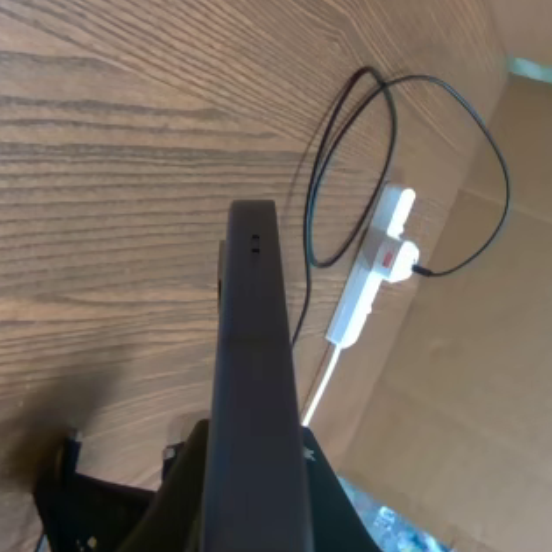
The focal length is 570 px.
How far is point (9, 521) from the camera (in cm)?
33.9
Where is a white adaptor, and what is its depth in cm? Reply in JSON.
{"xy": [388, 256], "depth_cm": 65.2}
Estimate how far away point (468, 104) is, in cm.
82.7
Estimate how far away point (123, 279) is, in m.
0.34
